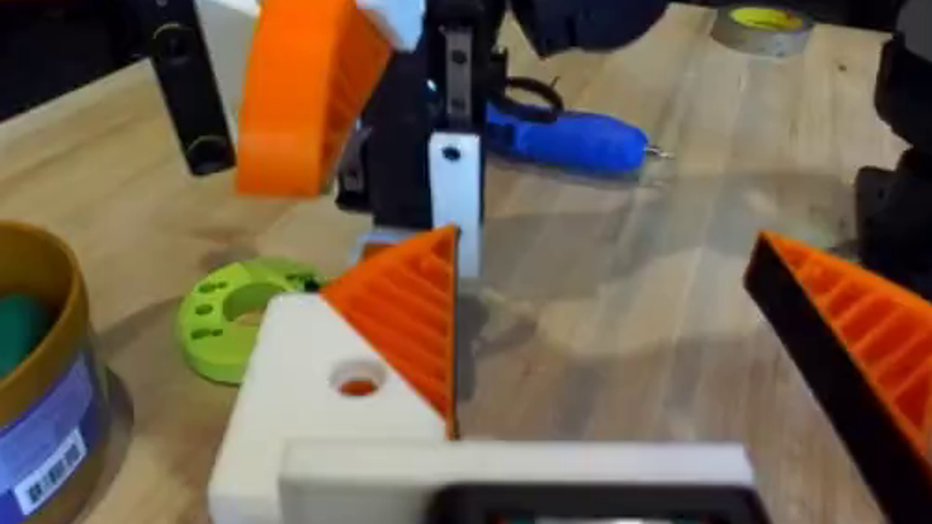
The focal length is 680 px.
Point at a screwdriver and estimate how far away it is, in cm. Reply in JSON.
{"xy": [587, 142], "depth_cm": 52.3}
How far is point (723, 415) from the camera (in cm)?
35.0
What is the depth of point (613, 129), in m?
0.522
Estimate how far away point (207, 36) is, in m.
0.317
